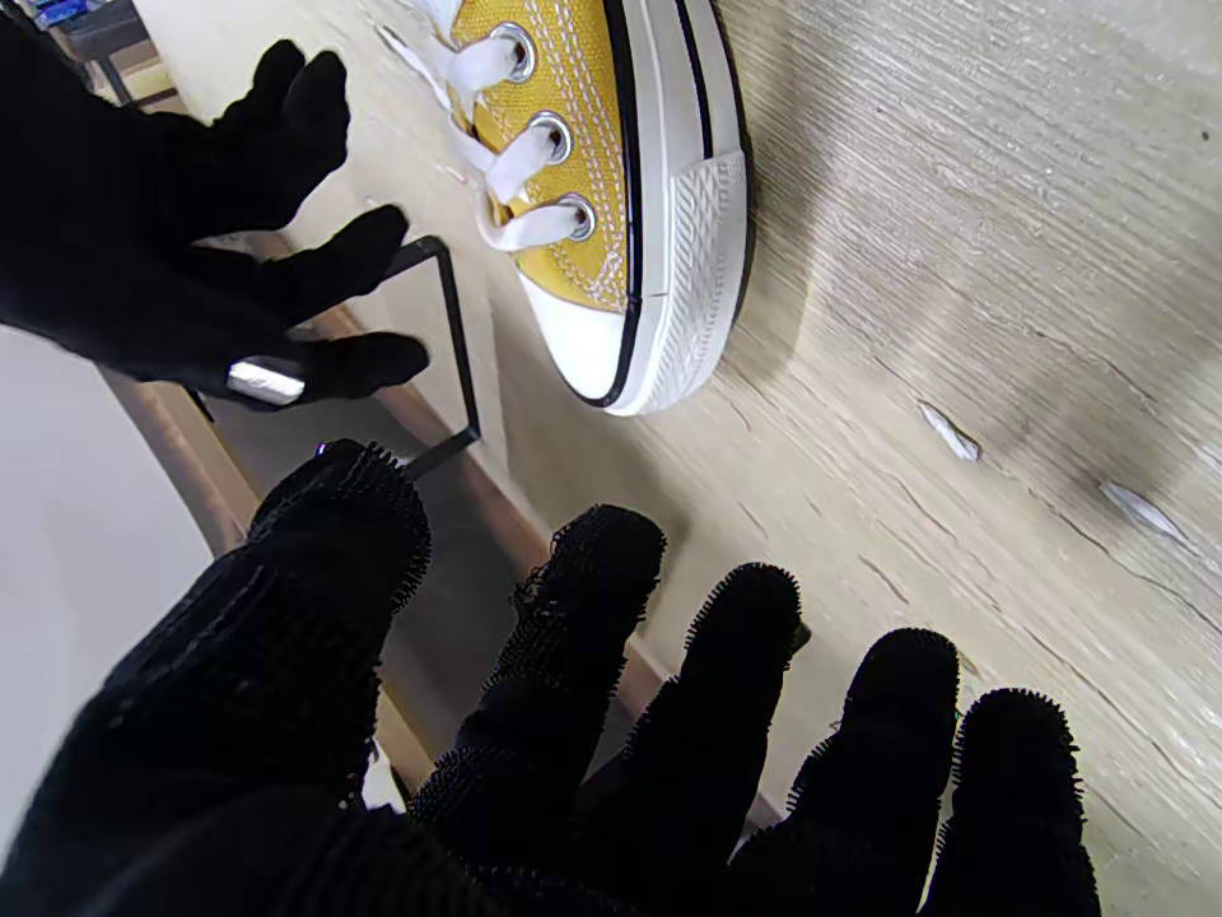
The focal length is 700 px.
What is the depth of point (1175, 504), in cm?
13.8
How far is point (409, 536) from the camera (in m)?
0.084
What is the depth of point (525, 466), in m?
0.497
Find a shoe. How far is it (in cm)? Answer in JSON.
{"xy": [584, 84], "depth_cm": 15.0}
